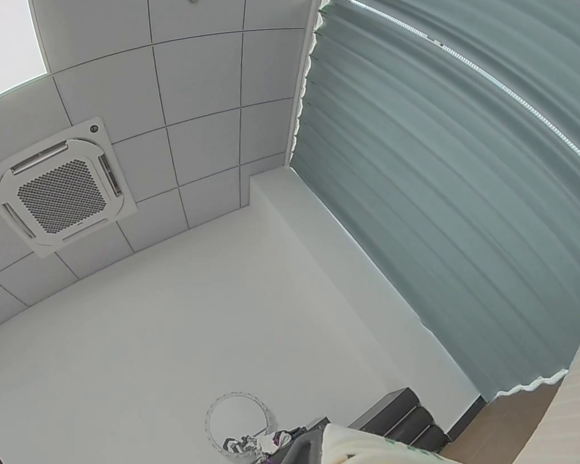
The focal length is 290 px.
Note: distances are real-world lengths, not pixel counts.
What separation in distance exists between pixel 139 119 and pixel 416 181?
1905 millimetres

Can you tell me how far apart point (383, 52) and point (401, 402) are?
2383 millimetres

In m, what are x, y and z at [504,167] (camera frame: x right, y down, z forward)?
(1.076, -0.368, 1.263)

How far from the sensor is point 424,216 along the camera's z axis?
1.86 m

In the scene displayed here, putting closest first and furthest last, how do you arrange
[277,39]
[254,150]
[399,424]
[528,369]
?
1. [528,369]
2. [399,424]
3. [277,39]
4. [254,150]

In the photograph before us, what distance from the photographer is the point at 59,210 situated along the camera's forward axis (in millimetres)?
1885

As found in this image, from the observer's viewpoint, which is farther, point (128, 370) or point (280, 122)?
point (280, 122)

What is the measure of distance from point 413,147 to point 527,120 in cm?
72.9

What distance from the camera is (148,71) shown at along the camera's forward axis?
169.0 centimetres

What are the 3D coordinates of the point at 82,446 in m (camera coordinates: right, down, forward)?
(-1.683, 1.566, 1.618)

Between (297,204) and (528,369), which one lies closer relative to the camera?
(528,369)

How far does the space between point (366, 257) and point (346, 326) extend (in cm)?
63.2

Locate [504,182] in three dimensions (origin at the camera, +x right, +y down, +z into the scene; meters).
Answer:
(1.098, -0.294, 1.290)

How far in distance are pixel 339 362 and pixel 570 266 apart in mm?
1830

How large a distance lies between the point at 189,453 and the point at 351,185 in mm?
2453

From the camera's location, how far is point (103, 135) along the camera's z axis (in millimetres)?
1780

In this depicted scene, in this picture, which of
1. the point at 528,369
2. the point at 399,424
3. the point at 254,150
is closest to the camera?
the point at 528,369

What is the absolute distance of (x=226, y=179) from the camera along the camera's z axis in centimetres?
280.7

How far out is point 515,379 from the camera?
4.908ft

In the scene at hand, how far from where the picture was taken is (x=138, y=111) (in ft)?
6.05

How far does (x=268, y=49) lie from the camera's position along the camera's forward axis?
204.7cm

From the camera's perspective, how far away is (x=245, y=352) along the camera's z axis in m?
2.26
